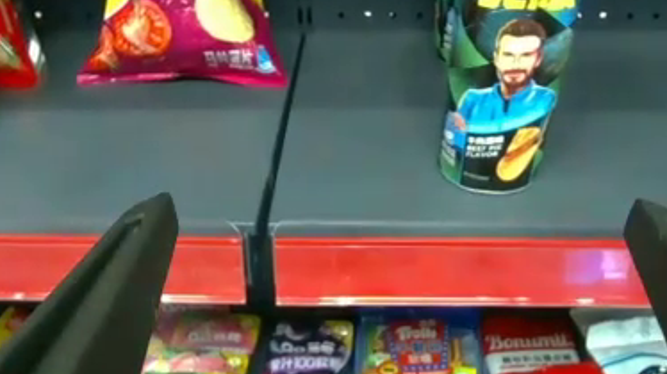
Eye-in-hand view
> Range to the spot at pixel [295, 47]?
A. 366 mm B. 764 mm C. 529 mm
C
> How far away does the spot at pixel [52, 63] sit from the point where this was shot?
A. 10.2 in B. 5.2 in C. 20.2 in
C
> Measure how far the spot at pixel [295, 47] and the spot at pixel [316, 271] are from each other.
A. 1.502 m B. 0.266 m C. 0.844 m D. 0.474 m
B
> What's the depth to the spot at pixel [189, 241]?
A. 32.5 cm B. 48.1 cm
A
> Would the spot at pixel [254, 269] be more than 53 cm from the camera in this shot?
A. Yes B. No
B
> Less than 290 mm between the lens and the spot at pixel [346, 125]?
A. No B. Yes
A
